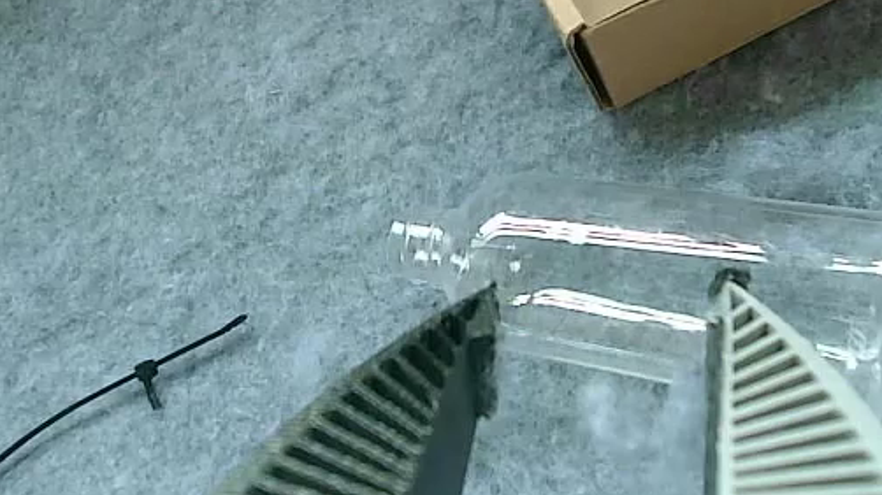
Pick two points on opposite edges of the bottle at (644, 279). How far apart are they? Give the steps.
Physical size ≈ 4.6 cm
Edge pixels: (631, 374), (658, 188)
Size in the image = √((658 - 631)² + (374 - 188)²) = 188 px
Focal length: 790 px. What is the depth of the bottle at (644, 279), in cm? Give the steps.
Distance = focal length × physical size / size in the image = 790 × 4.6 / 188 = 19.3 cm
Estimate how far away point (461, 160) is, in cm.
22.0
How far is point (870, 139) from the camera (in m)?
0.188
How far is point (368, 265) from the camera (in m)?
0.219
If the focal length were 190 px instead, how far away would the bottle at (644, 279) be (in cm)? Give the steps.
Distance = focal length × physical size / size in the image = 190 × 4.6 / 188 = 4.6 cm
